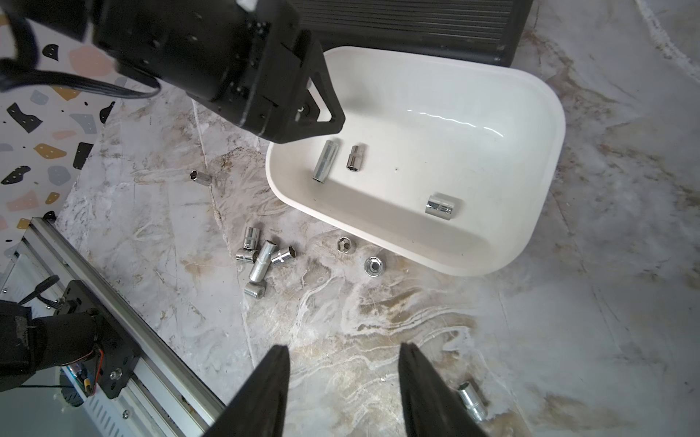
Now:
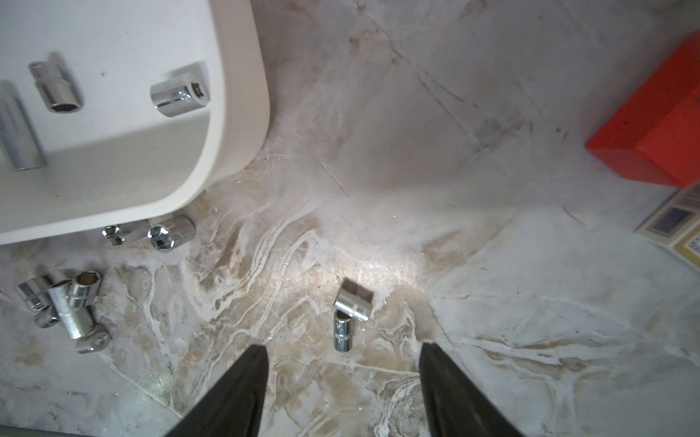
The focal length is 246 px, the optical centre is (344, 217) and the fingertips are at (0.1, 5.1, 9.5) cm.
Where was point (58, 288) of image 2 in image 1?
[271, 245]
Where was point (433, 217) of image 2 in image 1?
[565, 379]
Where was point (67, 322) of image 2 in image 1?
[256, 266]
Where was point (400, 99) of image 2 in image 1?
[574, 293]
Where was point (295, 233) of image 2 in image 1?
[453, 321]
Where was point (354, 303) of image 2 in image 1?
[476, 400]
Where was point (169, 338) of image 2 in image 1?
[305, 325]
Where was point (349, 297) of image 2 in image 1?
[473, 393]
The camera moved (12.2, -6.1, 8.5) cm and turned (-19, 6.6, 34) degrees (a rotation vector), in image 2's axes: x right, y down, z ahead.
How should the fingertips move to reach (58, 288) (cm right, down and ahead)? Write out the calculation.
In image 1: (271, 245)
Lens distortion: small
Without the rotation = (271, 245) rotated by (19, -6.6, -34) degrees = (247, 213)
Shift in x = 247 − 58 = 189 px
Pixels from centre = 247 − 344 = -97 px
Depth = (focal length × move right − pixels from centre × move ahead) ÷ shift = (246 × 12.2 − (-97) × 8.5) ÷ 189 = (3001.2 − (-824.5)) ÷ 189 = 3825.7 ÷ 189 = 20.2 cm
Right of the camera ≈ -23.6 cm
Down from the camera ≈ 5.5 cm
Offset = (right, down, depth) − fingertips = (-23.6, 5.5, 20.2) − (0.1, 5.1, 9.5) = (-23.7, 0.4, 10.7) cm
Would the fingertips close on that exact spot? no
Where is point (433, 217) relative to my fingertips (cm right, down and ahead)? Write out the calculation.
In image 1: (565, 379)
Lens distortion: small
Without the rotation = (565, 379) rotated by (19, -6.6, -34) degrees = (530, 161)
Shift in x = 530 − 433 = 97 px
Pixels from centre = 530 − 344 = 186 px
Depth = (focal length × move right − pixels from centre × move ahead) ÷ shift = (246 × 12.2 − 186 × 8.5) ÷ 97 = (3001.2 − 1581) ÷ 97 = 1420.2 ÷ 97 = 14.6 cm
Right of the camera = (x − centre x) × depth ÷ focal length = (433 − 344) × 14.6 ÷ 246 = 5.3 cm
Down from the camera = (y − centre y) × depth ÷ focal length = (217 − 217) × 14.6 ÷ 246 = 0.0 cm
Offset = (right, down, depth) − fingertips = (5.3, 0.0, 14.6) − (0.1, 5.1, 9.5) = (5.2, -5.1, 5.1) cm
Would the fingertips close on that exact spot? no
